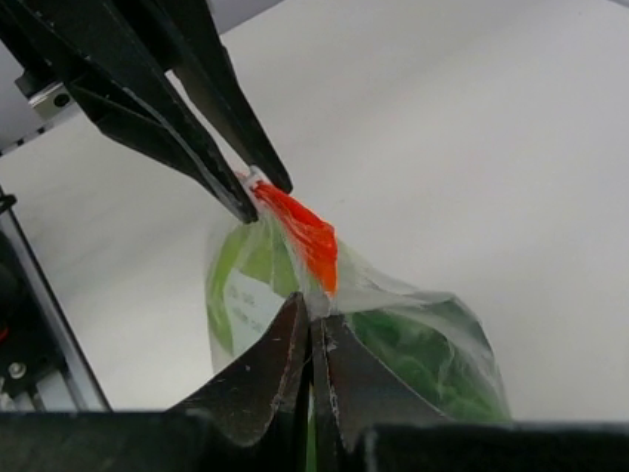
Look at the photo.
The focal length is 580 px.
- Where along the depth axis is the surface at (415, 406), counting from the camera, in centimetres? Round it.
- Looks like 8 cm.
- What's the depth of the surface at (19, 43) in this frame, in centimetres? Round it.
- Approximately 20 cm.
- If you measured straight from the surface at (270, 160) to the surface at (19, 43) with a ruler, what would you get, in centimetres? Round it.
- They're about 10 cm apart.
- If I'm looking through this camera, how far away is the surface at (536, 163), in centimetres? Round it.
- 55 cm, roughly.
